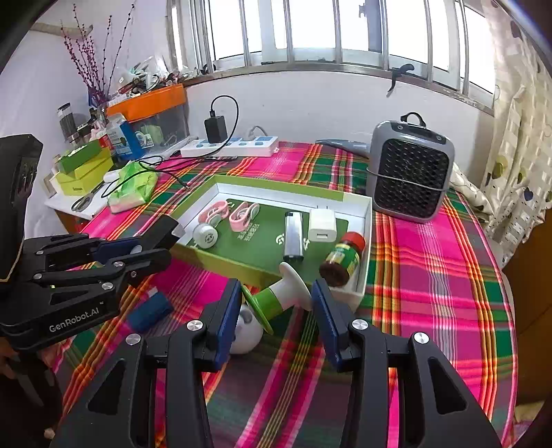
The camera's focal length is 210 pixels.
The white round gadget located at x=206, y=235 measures 1.2 inches across.
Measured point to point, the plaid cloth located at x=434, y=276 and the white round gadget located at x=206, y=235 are 10.7 inches apart.
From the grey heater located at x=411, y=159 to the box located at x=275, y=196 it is 7.6 inches.
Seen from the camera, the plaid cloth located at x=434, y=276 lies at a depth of 7.5 inches.
